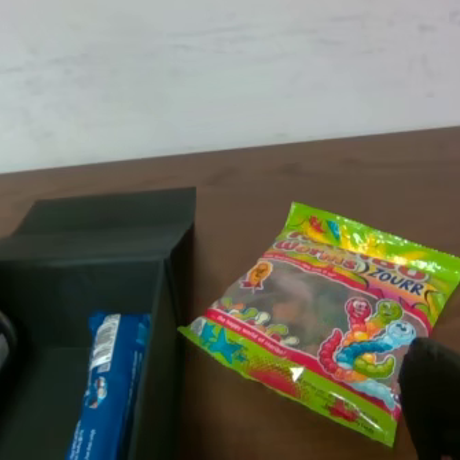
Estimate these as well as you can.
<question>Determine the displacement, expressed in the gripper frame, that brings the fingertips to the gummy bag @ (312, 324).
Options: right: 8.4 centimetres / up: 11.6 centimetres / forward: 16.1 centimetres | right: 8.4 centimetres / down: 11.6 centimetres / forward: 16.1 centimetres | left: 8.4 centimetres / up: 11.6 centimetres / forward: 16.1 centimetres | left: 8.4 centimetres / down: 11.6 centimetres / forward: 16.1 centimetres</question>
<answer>right: 8.4 centimetres / down: 11.6 centimetres / forward: 16.1 centimetres</answer>
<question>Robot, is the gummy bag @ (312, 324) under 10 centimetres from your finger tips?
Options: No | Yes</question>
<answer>No</answer>
